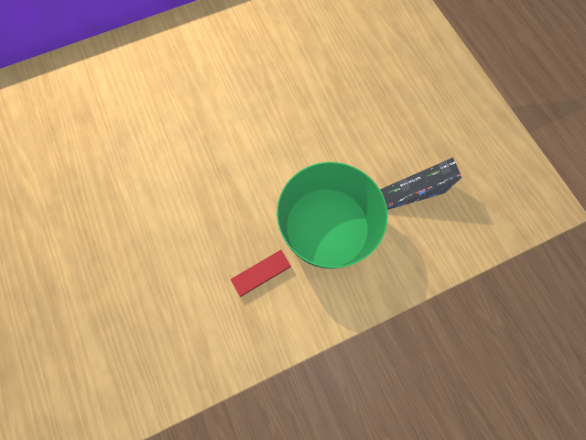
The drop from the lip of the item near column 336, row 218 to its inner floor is 3.4 inches.
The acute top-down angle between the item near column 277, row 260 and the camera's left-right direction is 31 deg.
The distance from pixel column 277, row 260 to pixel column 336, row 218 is 5.3 inches.
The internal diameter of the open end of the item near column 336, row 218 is 7.0 inches.
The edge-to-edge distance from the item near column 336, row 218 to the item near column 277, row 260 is 0.7 inches.
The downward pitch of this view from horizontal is 73 deg.
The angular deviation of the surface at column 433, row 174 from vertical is 62 deg.
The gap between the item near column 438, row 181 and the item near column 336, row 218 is 0.8 inches.
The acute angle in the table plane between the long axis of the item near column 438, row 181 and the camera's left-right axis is 17 deg.
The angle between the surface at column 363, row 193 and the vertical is 9 deg.
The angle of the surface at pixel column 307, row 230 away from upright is 90 deg.
